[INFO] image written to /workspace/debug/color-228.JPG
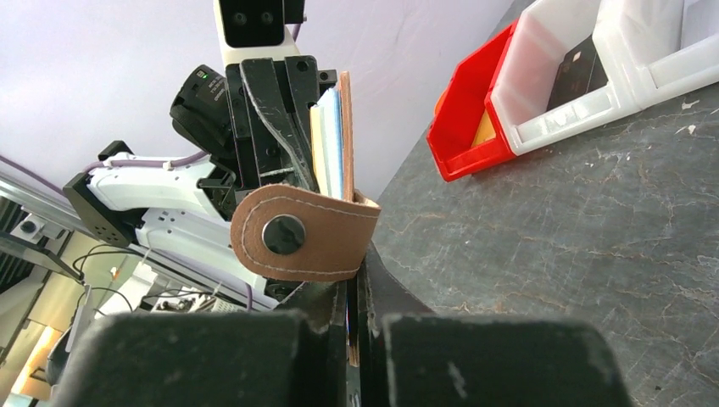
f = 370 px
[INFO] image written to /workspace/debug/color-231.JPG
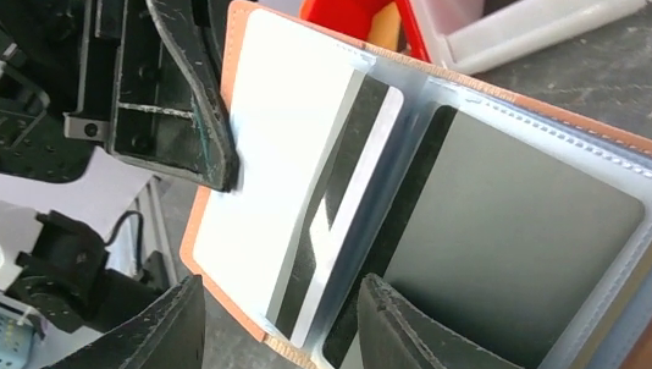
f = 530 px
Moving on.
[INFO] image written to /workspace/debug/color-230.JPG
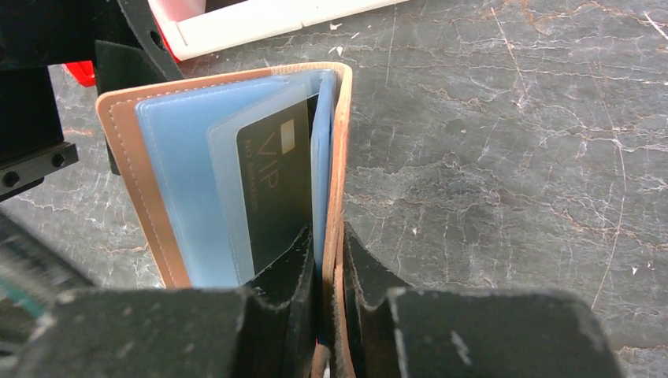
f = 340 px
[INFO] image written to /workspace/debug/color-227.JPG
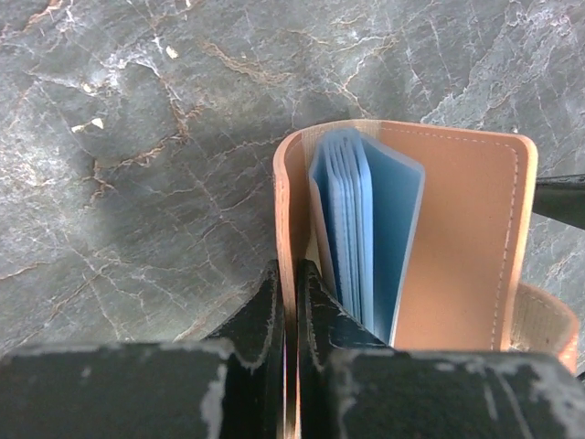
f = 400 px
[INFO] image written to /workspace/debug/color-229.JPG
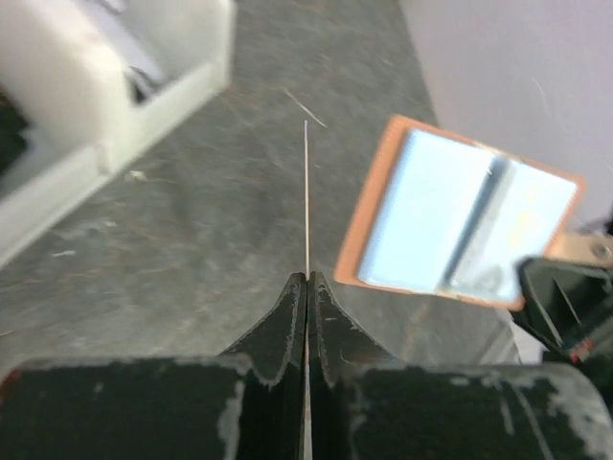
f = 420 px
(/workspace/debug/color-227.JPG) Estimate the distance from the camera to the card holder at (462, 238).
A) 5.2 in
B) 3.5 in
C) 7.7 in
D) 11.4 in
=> A
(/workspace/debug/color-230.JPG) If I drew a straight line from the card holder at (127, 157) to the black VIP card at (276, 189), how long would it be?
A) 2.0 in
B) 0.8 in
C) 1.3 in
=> A
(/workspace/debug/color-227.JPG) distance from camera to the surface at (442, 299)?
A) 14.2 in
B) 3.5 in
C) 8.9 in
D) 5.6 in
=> D
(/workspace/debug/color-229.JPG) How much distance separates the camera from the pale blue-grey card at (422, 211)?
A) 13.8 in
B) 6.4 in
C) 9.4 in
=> C
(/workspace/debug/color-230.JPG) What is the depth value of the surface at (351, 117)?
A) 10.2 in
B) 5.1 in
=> A
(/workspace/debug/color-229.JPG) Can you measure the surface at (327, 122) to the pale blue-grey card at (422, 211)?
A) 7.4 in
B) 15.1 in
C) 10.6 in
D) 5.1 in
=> C
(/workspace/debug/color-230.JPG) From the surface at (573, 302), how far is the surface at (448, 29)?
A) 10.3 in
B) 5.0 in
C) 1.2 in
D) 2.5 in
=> A
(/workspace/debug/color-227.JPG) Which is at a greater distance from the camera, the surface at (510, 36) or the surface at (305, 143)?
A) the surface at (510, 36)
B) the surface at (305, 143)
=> A
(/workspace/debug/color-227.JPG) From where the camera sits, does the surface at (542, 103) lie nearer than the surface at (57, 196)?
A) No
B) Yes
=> A
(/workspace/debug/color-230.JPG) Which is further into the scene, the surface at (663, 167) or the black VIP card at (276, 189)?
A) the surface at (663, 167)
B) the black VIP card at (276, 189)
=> A
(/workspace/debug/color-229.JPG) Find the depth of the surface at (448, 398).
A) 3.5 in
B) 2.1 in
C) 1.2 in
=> C
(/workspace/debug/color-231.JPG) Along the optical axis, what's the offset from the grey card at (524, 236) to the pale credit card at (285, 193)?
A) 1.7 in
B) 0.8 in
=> A
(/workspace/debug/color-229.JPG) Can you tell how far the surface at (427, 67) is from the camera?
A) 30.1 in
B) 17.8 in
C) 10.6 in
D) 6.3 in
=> A
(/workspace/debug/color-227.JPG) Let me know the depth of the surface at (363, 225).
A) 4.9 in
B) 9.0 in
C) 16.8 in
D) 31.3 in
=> A
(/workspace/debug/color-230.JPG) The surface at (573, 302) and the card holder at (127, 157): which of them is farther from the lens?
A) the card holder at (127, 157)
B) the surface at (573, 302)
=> A
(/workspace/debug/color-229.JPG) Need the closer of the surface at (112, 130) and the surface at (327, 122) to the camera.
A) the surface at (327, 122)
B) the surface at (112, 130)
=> B
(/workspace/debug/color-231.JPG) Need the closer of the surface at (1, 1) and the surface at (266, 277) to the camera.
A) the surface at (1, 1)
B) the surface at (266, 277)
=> B
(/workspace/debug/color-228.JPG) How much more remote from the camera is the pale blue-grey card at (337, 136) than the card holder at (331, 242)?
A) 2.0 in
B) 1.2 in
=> B
